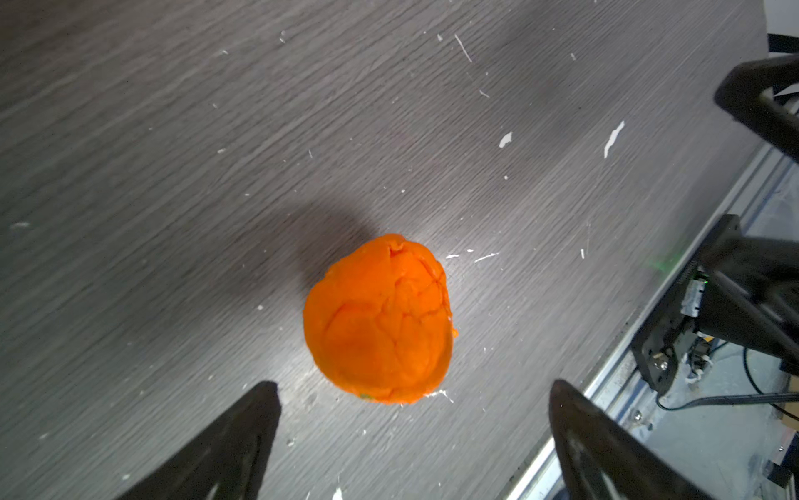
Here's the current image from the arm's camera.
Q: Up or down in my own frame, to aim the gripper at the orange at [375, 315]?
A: up
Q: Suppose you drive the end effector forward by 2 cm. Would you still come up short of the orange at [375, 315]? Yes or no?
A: no
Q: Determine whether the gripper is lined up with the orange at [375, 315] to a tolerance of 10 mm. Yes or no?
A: no
